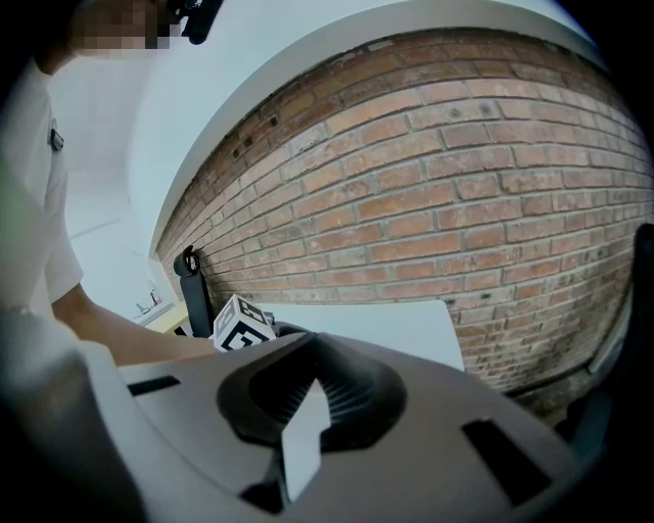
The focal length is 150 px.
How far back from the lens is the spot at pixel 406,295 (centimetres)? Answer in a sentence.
The camera is separated from the spot at pixel 406,295 by 40.4cm.
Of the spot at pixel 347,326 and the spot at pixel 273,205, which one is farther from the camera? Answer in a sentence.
Between the spot at pixel 273,205 and the spot at pixel 347,326, the object deeper in the scene is the spot at pixel 273,205.
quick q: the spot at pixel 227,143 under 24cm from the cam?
No
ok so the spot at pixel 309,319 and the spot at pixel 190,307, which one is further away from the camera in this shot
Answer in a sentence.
Measured from the camera, the farther of the spot at pixel 309,319 and the spot at pixel 190,307 is the spot at pixel 190,307.
